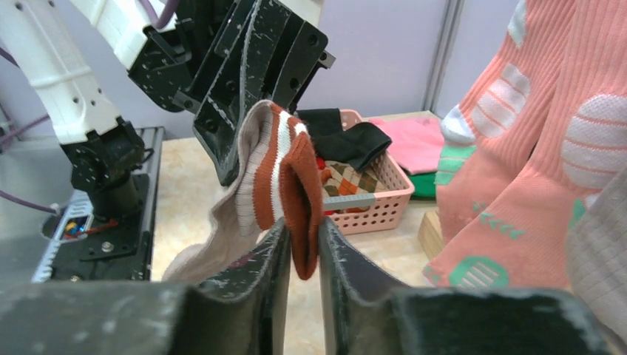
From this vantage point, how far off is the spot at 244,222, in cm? 16.4cm
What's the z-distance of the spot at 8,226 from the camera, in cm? 47.2cm
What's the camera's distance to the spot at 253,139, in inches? 6.3in
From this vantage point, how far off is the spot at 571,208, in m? 0.208m
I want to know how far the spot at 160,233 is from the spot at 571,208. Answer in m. 0.488m
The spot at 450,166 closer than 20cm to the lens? No
